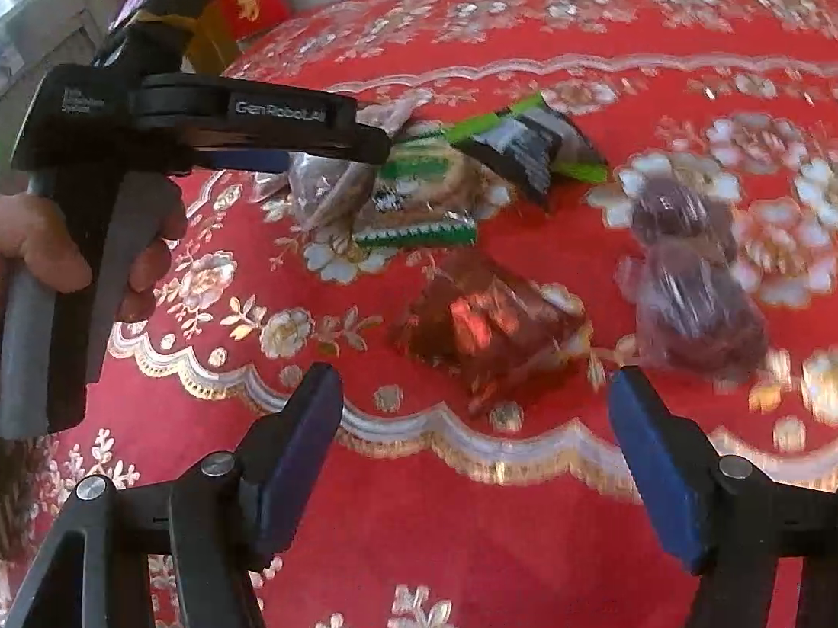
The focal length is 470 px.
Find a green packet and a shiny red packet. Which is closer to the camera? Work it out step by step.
Green packet: at (528, 140), depth ≈ 19.8 cm
Shiny red packet: at (481, 323), depth ≈ 14.8 cm
Compare the depths: 14.8 < 19.8
Answer: shiny red packet
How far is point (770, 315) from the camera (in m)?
0.153
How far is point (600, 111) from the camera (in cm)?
25.9
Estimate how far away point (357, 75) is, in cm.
38.4
